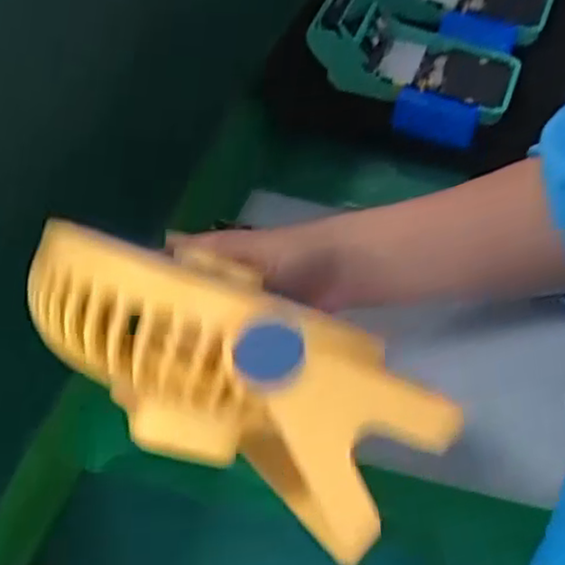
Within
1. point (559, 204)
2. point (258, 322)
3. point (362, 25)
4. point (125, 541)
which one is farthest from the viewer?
point (362, 25)

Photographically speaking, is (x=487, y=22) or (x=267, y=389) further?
(x=487, y=22)

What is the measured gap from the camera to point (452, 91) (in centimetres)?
57.7

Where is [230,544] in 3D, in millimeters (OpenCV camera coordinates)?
(-34, 172, 462)

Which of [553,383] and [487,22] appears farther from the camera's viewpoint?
[487,22]

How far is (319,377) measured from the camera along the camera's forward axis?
250mm

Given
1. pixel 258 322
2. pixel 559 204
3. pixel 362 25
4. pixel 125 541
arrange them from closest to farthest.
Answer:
pixel 258 322, pixel 559 204, pixel 125 541, pixel 362 25

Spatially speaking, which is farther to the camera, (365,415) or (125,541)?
(125,541)

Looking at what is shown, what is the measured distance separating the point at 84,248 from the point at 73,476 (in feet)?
0.81

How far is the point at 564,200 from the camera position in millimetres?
400

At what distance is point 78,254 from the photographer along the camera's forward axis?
24.4cm

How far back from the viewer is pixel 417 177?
60.0 cm

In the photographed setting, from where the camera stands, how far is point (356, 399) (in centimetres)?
25.5

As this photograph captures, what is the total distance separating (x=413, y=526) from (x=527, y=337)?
152 mm

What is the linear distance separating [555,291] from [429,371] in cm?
9.8

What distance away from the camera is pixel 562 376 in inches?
18.65

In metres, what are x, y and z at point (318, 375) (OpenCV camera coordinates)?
(0.013, 0.033, 0.250)

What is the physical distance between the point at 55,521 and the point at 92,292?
249 millimetres

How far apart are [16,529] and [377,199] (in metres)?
0.37

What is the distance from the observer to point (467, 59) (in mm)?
595

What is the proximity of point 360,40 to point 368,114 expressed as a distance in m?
0.06

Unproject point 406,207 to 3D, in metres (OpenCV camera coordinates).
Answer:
(0.073, -0.044, 0.414)

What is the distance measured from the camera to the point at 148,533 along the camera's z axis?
1.476ft
